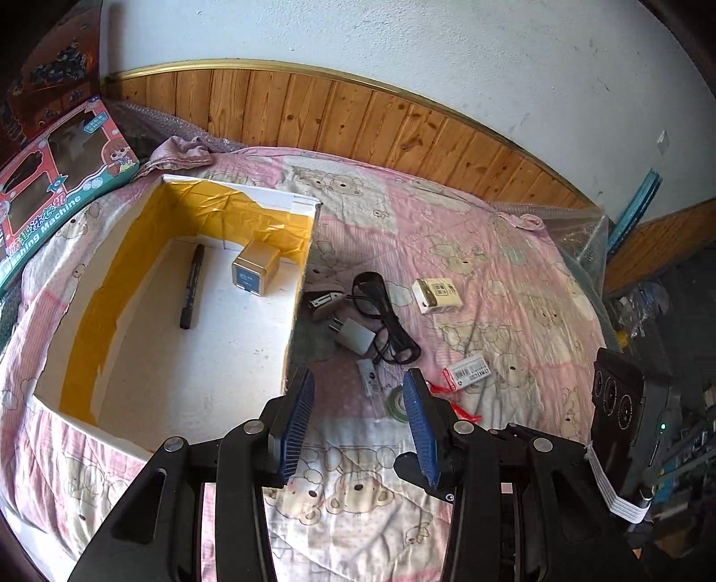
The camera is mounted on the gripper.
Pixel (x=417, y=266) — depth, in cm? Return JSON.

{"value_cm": 48.1}

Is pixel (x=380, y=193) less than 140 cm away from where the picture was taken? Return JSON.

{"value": true}

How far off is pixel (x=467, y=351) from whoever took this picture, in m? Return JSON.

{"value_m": 0.407}

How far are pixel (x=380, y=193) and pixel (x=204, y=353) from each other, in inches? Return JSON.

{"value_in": 19.6}

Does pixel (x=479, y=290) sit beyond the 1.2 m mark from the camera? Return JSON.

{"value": false}

